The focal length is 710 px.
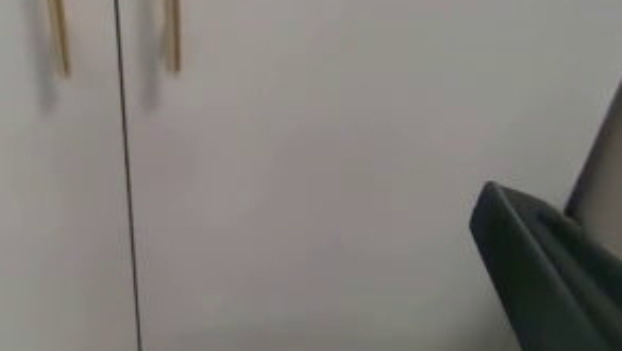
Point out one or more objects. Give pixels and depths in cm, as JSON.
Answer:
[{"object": "cabinet doors", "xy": [123, 104], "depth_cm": 54.4}]

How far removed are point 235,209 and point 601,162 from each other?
324mm

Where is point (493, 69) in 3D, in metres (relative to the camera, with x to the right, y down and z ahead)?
(0.136, -0.080, 0.594)

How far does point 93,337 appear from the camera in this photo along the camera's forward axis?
27.16 inches

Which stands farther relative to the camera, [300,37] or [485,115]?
[485,115]

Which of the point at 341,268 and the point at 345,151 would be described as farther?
the point at 341,268

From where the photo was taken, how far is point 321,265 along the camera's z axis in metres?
0.69

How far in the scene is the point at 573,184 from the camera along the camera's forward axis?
0.68 m

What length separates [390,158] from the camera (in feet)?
2.05

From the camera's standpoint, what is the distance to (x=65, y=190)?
0.58 m

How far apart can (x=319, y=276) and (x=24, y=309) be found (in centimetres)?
29.2

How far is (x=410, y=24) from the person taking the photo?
0.56m

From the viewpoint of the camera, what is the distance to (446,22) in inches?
22.05

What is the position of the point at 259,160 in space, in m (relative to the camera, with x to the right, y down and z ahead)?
(-0.046, -0.013, 0.599)

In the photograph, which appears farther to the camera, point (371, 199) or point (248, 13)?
point (371, 199)

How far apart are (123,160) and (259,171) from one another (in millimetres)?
115

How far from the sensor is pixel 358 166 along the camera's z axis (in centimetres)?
62.3

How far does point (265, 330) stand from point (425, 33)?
0.34 meters
